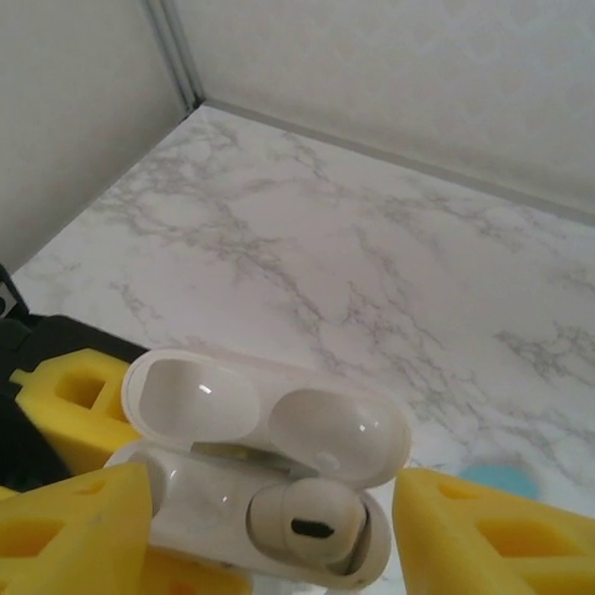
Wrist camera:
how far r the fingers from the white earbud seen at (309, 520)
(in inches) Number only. 0.4
